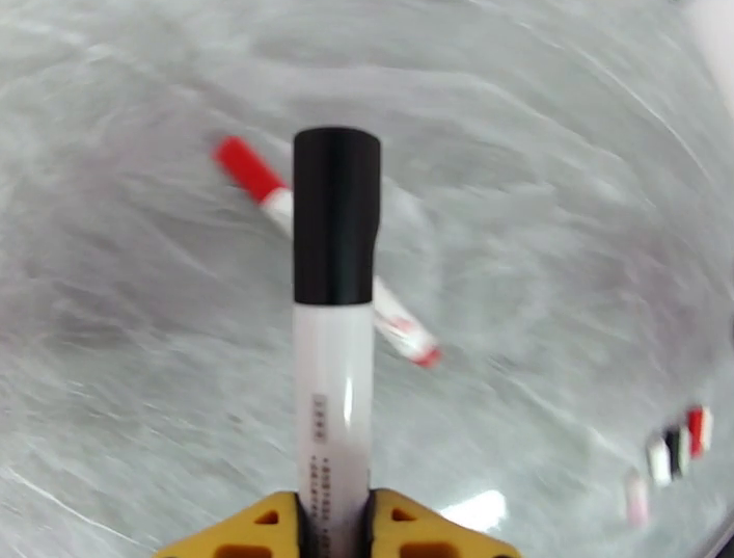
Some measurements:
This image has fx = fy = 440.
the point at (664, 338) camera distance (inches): 11
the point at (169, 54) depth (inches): 8
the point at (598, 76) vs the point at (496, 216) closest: point at (496, 216)
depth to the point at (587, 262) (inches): 10
